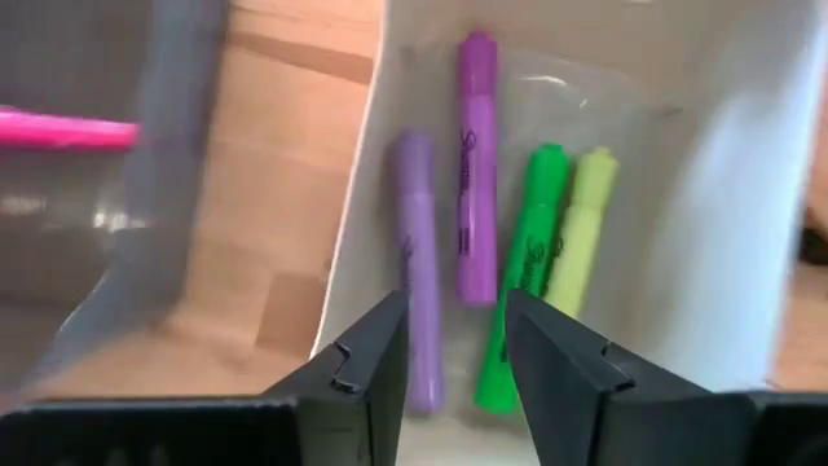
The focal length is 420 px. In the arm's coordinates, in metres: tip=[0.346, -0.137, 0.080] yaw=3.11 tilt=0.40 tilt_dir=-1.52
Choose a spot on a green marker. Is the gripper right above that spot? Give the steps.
Green marker: pixel (531, 254)
Going straight down, the gripper lands at: (451, 280)
Offset right in the image: about 0.035 m
Offset up in the image: about 0.012 m
Image right, in the arm's axes = (cos(yaw), sin(yaw)) = (cos(3.11), sin(3.11)) = (-1.000, 0.032)
Image up, in the arm's axes = (-sin(yaw), cos(yaw)) = (-0.032, -1.000)
Move = offset right * image right + offset up * image up = 0.035 * (-1.000, 0.032) + 0.012 * (-0.032, -1.000) = (-0.035, -0.011) m
Target = tip + move = (0.346, -0.137) + (-0.035, -0.011) = (0.311, -0.148) m
Distance to move = sqrt((-0.035)^2 + (-0.011)^2) = 0.037 m
Lined up (within 0.02 m)? 0.037 >= 0.02, so no
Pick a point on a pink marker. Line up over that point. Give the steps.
Pink marker: pixel (30, 130)
Going straight down, the gripper lands at: (451, 280)
Offset right in the image: about -0.185 m
Offset up in the image: about 0.065 m
Image right, in the arm's axes = (cos(yaw), sin(yaw)) = (cos(3.11), sin(3.11)) = (-1.000, 0.032)
Image up, in the arm's axes = (-sin(yaw), cos(yaw)) = (-0.032, -1.000)
Move = offset right * image right + offset up * image up = -0.185 * (-1.000, 0.032) + 0.065 * (-0.032, -1.000) = (0.183, -0.071) m
Target = tip + move = (0.346, -0.137) + (0.183, -0.071) = (0.529, -0.208) m
Distance to move = sqrt(0.183^2 + (-0.071)^2) = 0.196 m
Lined up already (within 0.02 m)? 0.196 >= 0.02, so no
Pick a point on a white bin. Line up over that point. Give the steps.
White bin: pixel (722, 57)
Going straight down, the gripper lands at: (451, 280)
Offset right in the image: about 0.102 m
Offset up in the image: about 0.087 m
Image right, in the arm's axes = (cos(yaw), sin(yaw)) = (cos(3.11), sin(3.11)) = (-1.000, 0.032)
Image up, in the arm's axes = (-sin(yaw), cos(yaw)) = (-0.032, -1.000)
Move = offset right * image right + offset up * image up = 0.102 * (-1.000, 0.032) + 0.087 * (-0.032, -1.000) = (-0.105, -0.084) m
Target = tip + move = (0.346, -0.137) + (-0.105, -0.084) = (0.241, -0.221) m
Distance to move = sqrt((-0.105)^2 + (-0.084)^2) = 0.134 m
Lined up already (within 0.02 m)? 0.134 >= 0.02, so no
